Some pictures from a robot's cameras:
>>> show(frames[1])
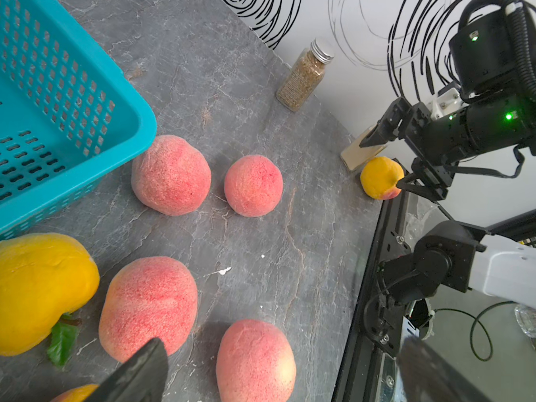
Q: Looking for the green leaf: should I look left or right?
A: Left.
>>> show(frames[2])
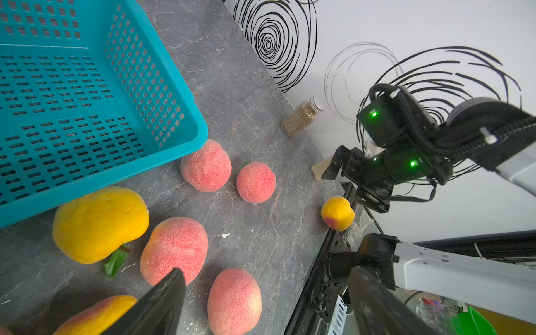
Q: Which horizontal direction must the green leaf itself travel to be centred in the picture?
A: Right.
